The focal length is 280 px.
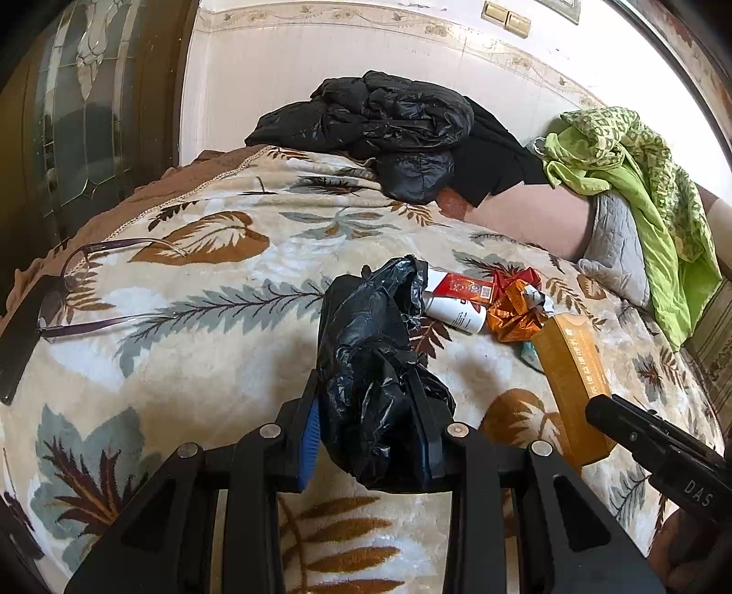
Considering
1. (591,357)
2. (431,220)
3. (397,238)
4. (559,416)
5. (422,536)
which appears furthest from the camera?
(431,220)

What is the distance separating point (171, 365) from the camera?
0.530 feet

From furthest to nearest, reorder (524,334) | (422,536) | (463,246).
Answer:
(463,246), (524,334), (422,536)

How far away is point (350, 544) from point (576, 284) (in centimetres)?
62.7

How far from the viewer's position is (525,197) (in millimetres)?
591

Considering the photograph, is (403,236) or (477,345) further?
(403,236)

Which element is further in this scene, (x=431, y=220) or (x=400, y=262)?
(x=431, y=220)

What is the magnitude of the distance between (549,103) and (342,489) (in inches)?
45.04

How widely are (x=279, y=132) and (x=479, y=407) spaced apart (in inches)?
26.91

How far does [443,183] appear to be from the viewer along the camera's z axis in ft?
1.85

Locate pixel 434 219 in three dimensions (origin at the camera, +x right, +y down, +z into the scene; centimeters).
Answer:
(13.9, -16.8, 52.6)

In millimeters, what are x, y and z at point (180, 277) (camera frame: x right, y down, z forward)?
(-179, -26, 230)

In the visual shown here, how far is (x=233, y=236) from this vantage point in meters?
0.30

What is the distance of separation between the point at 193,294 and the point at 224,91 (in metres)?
0.95

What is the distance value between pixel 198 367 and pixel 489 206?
668 millimetres

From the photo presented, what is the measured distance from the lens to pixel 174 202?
1.123 feet

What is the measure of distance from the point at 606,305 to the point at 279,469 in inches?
26.14

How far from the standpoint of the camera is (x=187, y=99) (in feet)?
2.12

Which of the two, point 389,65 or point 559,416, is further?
point 389,65

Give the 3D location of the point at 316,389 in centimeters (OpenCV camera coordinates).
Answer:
(-1.8, 3.2, 10.0)

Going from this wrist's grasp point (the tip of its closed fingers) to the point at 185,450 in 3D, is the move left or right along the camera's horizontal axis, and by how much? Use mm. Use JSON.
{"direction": "left", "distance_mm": 53}

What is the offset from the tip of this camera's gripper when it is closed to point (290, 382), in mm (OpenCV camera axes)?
(-49, 18, 50)

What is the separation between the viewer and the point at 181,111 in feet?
2.14

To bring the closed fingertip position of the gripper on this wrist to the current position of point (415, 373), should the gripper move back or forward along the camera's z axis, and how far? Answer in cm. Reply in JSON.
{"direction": "back", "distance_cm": 2.7}

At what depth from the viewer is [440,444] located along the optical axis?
72 millimetres

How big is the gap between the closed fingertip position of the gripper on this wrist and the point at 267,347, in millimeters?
99

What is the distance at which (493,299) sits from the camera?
278 millimetres
